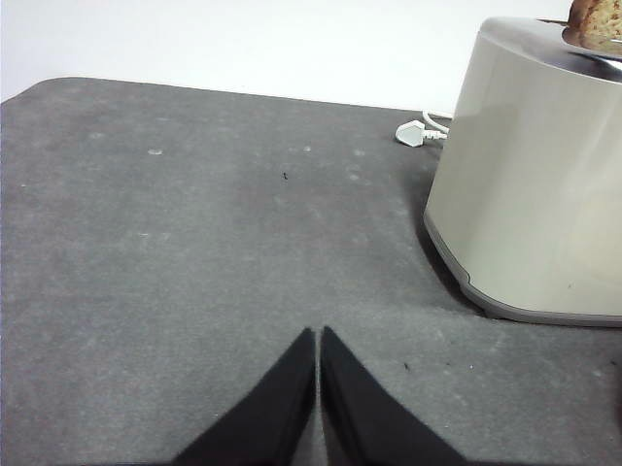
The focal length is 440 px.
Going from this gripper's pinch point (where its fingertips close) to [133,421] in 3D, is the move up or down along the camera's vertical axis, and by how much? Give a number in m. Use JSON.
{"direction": "down", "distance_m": 0.065}

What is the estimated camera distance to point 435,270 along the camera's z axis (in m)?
0.362

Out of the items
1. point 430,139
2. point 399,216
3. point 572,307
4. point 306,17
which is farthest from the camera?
point 306,17

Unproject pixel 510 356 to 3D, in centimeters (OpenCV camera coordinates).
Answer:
(12.6, 8.1, 29.1)

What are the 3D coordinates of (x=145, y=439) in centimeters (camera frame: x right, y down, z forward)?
(-8.4, 10.0, 21.6)

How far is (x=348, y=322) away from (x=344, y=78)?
511 mm

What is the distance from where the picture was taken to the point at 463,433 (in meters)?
0.240

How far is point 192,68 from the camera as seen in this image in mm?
676

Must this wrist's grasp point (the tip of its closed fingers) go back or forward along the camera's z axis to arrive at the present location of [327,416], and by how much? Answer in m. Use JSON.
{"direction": "forward", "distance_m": 0.115}

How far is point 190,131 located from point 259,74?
0.200m

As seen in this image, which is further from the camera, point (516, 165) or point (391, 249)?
point (391, 249)

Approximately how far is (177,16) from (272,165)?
1.028 ft

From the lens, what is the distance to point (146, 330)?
0.273 m

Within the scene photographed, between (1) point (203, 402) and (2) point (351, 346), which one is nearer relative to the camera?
(1) point (203, 402)

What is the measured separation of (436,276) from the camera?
1.167 feet

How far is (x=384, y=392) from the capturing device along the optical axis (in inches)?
3.33

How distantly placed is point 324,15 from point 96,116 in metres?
0.349

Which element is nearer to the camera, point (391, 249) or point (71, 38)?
point (391, 249)

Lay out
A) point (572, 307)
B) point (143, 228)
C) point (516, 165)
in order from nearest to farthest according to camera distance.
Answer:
point (516, 165) → point (572, 307) → point (143, 228)

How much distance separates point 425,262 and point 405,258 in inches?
0.64

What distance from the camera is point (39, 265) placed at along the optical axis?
310 millimetres

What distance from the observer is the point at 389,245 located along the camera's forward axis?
0.385 metres

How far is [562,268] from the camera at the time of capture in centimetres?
27.6

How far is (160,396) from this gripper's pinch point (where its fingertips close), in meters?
0.153

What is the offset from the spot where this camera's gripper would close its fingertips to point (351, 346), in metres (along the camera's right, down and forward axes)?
(0.020, 0.043, 0.159)

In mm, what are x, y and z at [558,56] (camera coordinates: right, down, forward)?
(125, -92, 231)

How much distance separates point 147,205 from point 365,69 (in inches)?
17.72
